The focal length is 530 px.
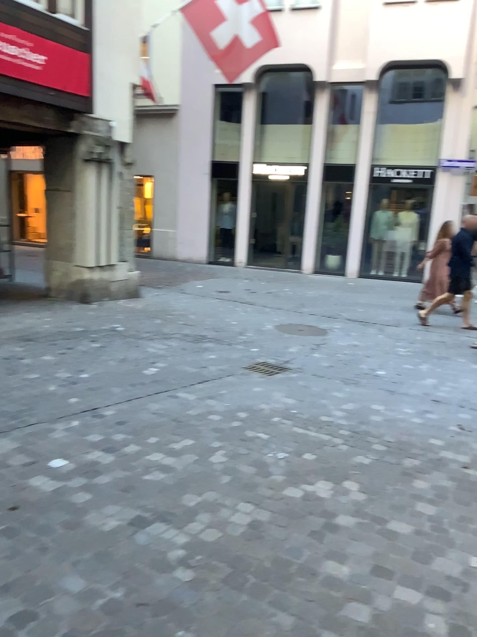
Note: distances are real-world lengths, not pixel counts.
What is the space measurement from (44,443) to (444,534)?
2.19m

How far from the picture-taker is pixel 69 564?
1992 millimetres

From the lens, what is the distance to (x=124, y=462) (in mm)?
2896

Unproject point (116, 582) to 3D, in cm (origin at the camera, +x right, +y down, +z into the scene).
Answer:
(-44, 98, 191)

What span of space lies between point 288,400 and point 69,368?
1.92 m

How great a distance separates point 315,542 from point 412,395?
270 centimetres

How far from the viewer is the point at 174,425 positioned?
351 cm

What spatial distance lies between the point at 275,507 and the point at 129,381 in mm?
2185

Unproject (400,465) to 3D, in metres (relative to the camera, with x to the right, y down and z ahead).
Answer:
(0.99, 0.93, 3.20)

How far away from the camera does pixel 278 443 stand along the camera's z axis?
3365 mm

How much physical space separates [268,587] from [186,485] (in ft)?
2.75

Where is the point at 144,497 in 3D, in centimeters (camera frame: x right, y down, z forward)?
(-45, 89, 254)

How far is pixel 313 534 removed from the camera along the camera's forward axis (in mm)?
2336

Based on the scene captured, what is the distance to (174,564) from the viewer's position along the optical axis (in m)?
2.05

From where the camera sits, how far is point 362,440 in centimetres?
355

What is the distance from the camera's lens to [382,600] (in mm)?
1950

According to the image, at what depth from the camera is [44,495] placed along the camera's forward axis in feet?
8.16
